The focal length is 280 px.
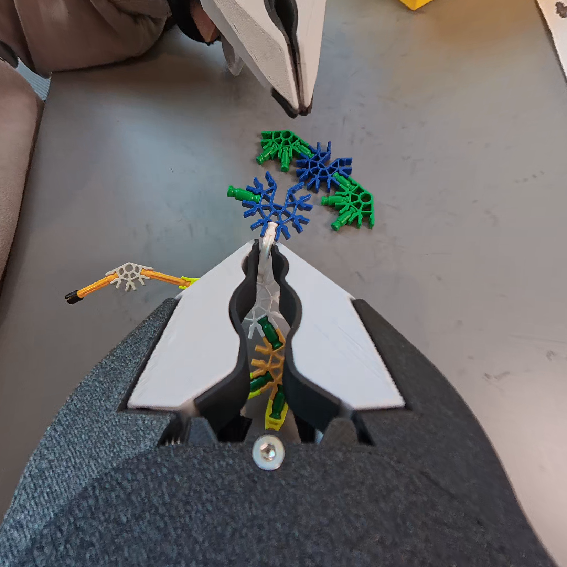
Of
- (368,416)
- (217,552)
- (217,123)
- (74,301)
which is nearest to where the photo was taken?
(217,552)

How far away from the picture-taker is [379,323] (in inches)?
3.50

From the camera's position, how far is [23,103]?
218 millimetres

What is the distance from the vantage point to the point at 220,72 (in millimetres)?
230

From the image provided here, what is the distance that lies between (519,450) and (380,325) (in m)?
0.12

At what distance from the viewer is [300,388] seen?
0.235 feet

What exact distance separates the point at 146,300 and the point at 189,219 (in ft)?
0.21

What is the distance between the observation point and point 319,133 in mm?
202

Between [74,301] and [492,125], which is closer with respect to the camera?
[74,301]

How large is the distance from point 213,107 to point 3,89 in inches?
6.69

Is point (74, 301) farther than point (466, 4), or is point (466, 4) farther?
point (466, 4)

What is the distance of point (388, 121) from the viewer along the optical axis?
7.79 inches

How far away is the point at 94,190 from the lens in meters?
0.21

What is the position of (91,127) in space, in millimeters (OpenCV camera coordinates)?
(-170, -138, 229)

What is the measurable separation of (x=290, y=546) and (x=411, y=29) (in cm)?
31.4

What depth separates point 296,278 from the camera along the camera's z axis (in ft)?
0.35

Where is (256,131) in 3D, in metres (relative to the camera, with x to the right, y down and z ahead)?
(-0.022, -0.118, 0.208)

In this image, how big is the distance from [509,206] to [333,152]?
0.11 metres

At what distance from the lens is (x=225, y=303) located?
9.3 cm

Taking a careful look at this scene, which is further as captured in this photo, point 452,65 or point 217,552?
point 452,65

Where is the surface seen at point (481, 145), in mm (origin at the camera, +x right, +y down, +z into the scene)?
(127, -91, 185)

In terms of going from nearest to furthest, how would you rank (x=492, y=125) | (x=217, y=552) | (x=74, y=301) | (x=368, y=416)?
(x=217, y=552) → (x=368, y=416) → (x=74, y=301) → (x=492, y=125)

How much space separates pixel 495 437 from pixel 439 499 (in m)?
0.13
